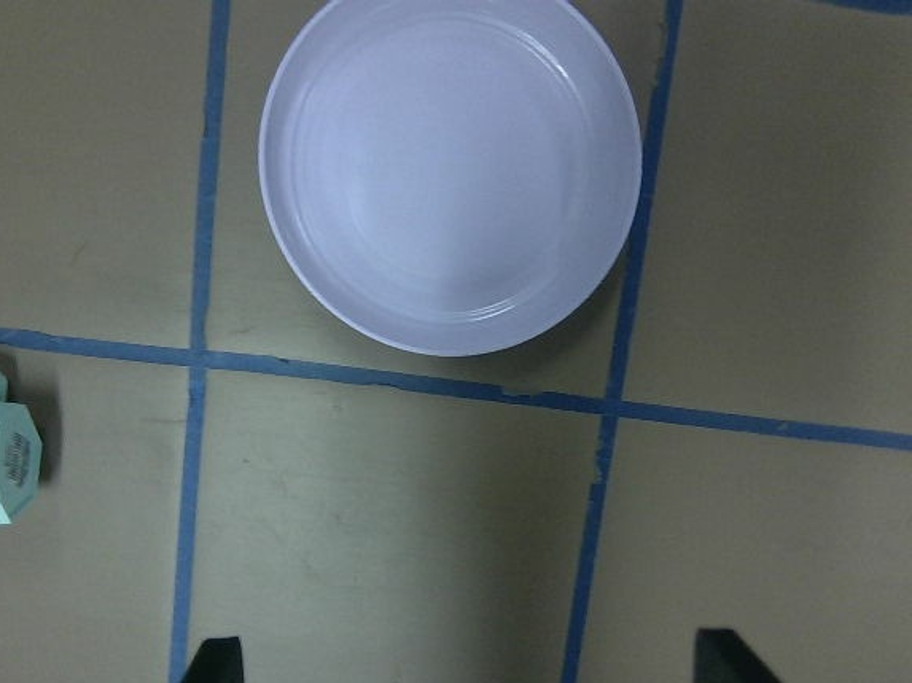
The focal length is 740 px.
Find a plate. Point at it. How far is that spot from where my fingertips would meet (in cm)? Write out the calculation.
Where the fingertips would meet: pixel (464, 649), depth: about 16.0 cm
Plate: pixel (451, 144), depth: about 40.8 cm
Forward = object depth - fingertip depth = 40.8 - 16.0 = 24.8 cm
Right of the fingertips: about 1.2 cm
Down from the fingertips: about -19.1 cm
Total distance = sqrt(forward^2 + right^2 + down^2) = sqrt(24.8^2 + 1.2^2 + (-19.1)^2) = 31.3 cm
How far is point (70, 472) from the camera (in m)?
0.440
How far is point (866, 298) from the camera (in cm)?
42.8
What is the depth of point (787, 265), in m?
0.424
